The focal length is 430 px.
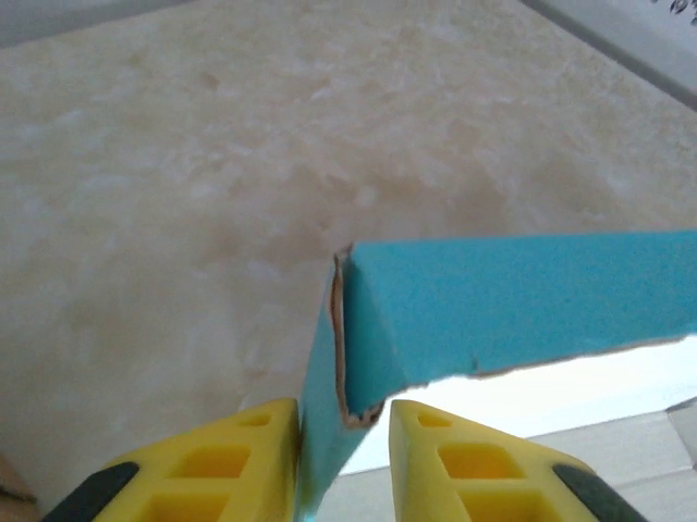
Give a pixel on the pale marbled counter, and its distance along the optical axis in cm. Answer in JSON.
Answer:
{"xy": [218, 163], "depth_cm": 24.0}

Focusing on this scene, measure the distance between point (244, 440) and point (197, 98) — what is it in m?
0.25

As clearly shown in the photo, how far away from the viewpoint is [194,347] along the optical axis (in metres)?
0.18

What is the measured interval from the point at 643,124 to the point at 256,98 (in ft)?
1.09

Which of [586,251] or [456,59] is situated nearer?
[586,251]

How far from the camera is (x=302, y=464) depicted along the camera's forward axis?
0.09 meters

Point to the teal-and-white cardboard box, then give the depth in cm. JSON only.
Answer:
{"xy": [512, 299], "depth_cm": 6.6}

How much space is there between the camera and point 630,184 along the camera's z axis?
12.53 inches

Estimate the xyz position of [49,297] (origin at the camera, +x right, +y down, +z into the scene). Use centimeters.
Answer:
(-12.4, 1.4, 18.0)

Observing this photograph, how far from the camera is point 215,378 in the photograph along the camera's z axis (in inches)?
6.97

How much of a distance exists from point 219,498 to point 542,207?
0.913ft

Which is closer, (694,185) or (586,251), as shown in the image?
(586,251)

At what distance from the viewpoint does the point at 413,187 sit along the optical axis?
26.4 centimetres

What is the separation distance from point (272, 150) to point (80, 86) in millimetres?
119

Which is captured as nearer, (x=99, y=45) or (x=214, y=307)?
(x=214, y=307)

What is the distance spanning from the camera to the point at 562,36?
0.43 m

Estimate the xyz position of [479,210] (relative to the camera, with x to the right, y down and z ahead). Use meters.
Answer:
(0.086, -0.034, 0.266)

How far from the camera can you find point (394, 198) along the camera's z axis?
0.26 metres

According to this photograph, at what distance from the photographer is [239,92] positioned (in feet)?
0.91
